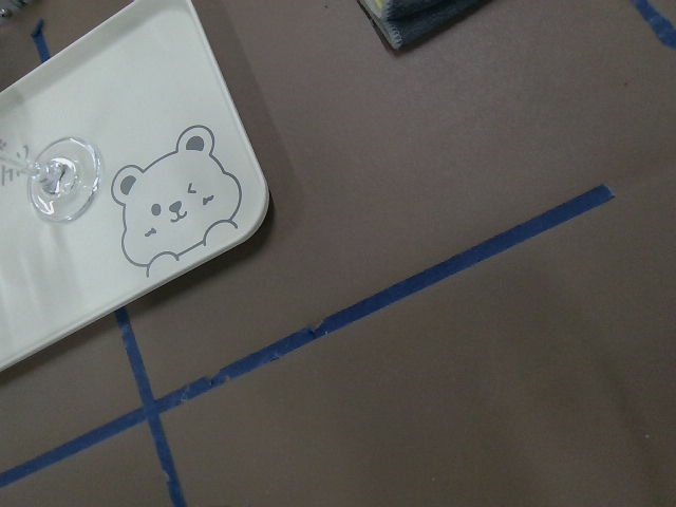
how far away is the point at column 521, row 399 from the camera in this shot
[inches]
10.8 in
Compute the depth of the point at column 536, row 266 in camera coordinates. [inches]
11.1 in
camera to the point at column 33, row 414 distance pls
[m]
0.366 m
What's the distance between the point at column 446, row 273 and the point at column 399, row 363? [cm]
6.2 cm
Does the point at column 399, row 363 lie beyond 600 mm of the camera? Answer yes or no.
no
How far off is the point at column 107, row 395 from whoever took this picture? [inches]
13.8 in
